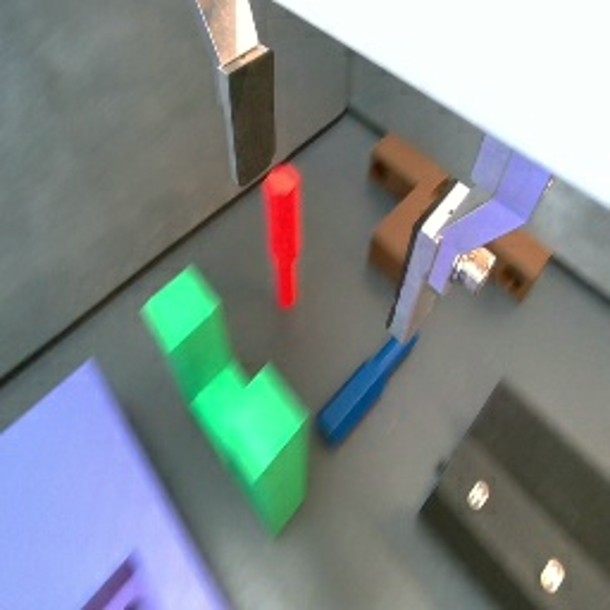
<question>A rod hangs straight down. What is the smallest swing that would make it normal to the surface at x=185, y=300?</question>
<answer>1 degree</answer>
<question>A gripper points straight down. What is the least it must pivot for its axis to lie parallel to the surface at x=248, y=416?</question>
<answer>89 degrees</answer>
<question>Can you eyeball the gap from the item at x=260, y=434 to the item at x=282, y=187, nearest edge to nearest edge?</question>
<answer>0.05 metres</answer>
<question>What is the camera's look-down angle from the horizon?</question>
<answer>53 degrees</answer>
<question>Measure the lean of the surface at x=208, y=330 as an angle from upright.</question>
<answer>1 degree</answer>
